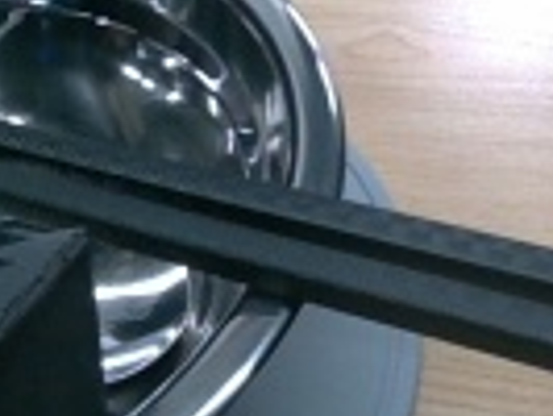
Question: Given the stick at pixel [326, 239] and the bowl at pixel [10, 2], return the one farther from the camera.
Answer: the bowl

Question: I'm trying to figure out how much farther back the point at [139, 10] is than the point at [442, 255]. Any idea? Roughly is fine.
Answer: 0.08 m

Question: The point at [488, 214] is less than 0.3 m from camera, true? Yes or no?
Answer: yes

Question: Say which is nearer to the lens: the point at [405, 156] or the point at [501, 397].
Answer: the point at [501, 397]

